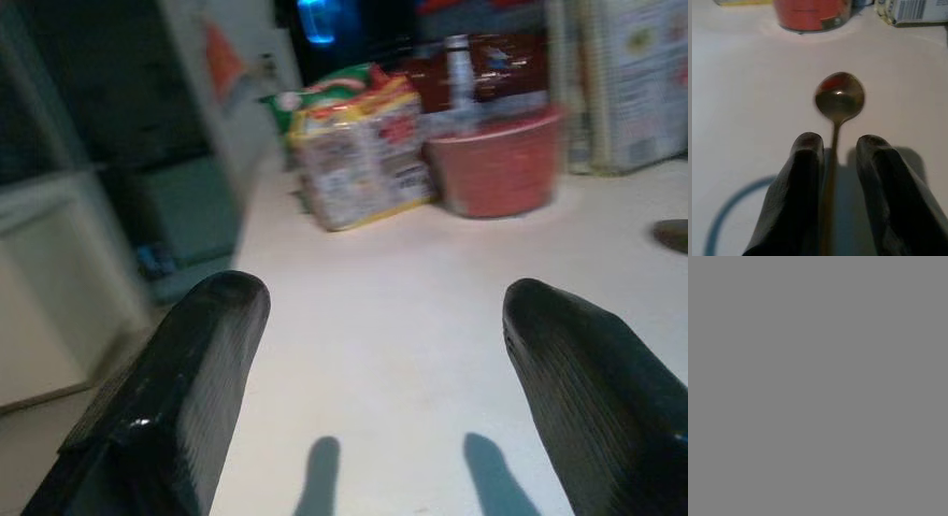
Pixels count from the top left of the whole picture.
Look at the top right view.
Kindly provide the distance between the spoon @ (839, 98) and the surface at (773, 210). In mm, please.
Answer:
Approx. 131mm.
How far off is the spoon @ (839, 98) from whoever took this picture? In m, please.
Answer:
Approx. 0.180m.
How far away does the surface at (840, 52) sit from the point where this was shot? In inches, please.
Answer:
Approx. 9.5in.
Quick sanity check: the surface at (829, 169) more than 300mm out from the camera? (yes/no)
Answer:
No.
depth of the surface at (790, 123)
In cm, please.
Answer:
Approx. 16.8cm.
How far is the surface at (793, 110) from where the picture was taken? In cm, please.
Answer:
Approx. 17.7cm.
